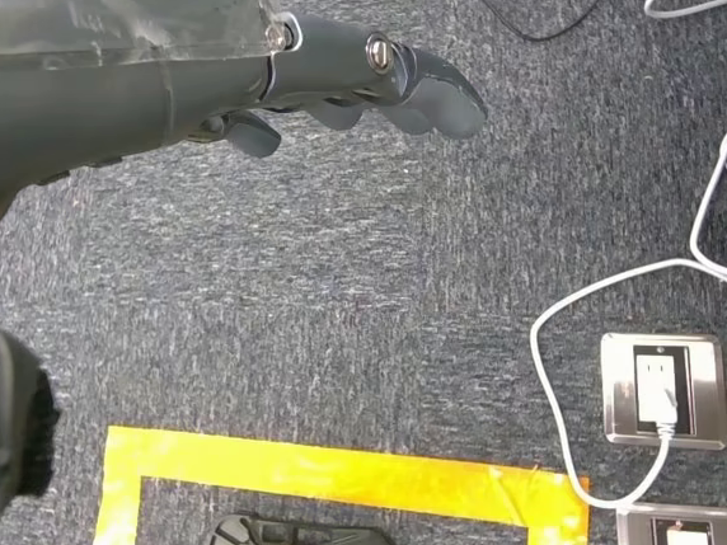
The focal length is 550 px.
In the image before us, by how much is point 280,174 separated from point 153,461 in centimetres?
45.0

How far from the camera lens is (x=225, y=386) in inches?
29.92

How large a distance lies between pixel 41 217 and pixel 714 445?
3.293 ft

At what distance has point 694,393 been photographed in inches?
24.38

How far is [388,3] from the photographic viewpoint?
2.632 ft

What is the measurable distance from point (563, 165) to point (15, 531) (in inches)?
37.44

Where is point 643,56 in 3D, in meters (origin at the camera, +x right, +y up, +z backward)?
(0.359, 0.277, -0.703)

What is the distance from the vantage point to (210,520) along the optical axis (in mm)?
741

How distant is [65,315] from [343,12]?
0.637m

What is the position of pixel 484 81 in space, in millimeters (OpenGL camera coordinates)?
(164, 259, -745)

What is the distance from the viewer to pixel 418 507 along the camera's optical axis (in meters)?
0.669

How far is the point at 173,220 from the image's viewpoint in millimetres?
827

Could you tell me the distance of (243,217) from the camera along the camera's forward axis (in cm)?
79.7

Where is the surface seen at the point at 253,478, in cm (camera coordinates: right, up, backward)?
(-14.8, -27.5, -73.0)

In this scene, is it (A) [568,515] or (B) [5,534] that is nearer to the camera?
(A) [568,515]

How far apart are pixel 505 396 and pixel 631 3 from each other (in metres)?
0.540

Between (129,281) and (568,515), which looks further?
(129,281)

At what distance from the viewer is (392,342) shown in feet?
2.335

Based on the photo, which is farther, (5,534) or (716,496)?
(5,534)

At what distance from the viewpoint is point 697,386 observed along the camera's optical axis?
0.620 metres

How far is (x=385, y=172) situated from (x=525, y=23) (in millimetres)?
279
